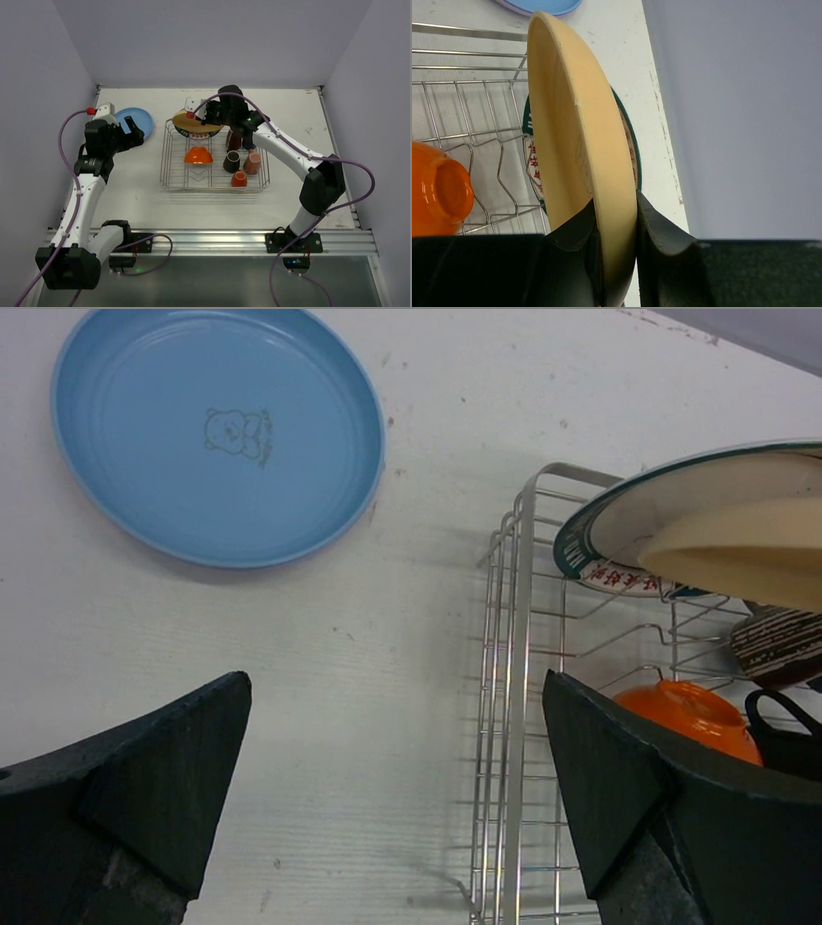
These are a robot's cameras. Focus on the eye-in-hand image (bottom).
How far are you from the dark-rimmed plate at x=604, y=522? Measure from the fingertips. about 22.3cm
